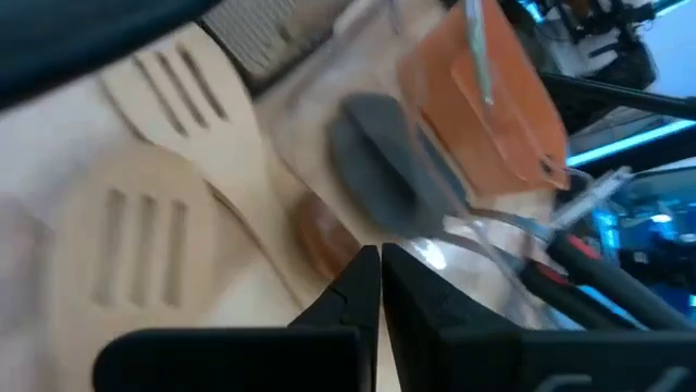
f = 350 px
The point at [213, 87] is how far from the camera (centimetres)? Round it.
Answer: 19 centimetres
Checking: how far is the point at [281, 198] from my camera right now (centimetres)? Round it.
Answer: 20 centimetres
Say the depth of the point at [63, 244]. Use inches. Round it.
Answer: 5 inches
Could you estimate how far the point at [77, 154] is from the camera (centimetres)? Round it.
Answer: 14 centimetres
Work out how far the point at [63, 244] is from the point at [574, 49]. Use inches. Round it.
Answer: 80 inches
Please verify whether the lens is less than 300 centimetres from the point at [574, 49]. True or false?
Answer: true
